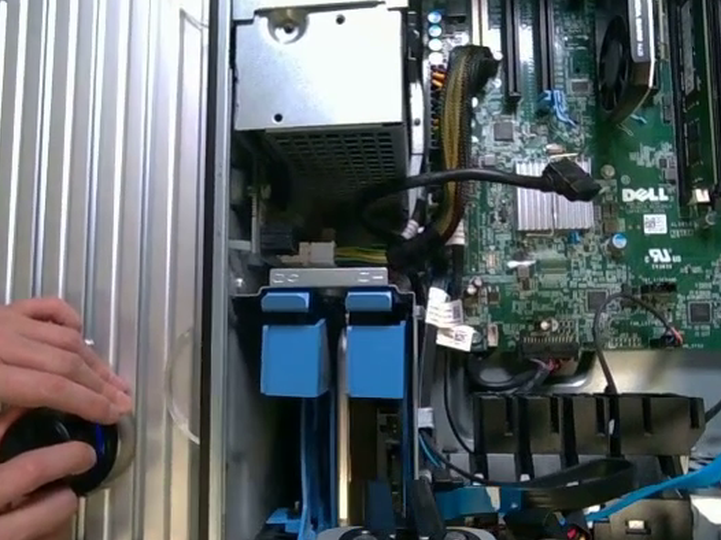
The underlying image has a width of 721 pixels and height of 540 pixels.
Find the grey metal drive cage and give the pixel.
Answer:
(333, 277)

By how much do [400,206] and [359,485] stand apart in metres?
0.17

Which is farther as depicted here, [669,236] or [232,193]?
[669,236]

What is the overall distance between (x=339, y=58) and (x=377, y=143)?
34mm

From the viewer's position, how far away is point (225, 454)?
0.19 meters

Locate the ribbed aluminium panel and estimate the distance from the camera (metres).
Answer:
[84,166], 0.398 metres

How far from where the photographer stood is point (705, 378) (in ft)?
1.06

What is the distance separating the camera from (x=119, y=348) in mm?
377

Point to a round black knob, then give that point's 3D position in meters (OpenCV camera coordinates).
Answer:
(87, 435), at (-0.170, 0.103, 0.327)

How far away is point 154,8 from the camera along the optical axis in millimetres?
408

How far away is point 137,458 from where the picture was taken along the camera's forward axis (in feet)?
1.20

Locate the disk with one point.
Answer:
(376, 369)

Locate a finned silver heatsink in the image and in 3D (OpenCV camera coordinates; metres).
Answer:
[553,206], at (0.115, -0.038, 0.324)

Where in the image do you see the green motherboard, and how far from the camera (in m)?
(607, 261), 0.326 m

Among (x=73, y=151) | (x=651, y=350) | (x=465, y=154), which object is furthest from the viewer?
(x=73, y=151)

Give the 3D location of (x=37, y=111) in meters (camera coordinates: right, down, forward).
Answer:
(-0.243, -0.119, 0.407)

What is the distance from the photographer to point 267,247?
22.1 centimetres

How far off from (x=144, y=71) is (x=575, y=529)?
1.319 feet

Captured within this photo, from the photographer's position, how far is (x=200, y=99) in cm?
39.8

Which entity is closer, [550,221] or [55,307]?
[550,221]

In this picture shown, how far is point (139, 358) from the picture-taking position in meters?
0.38

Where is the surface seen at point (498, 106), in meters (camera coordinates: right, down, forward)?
(0.087, -0.103, 0.346)

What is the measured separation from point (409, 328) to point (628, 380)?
0.20m
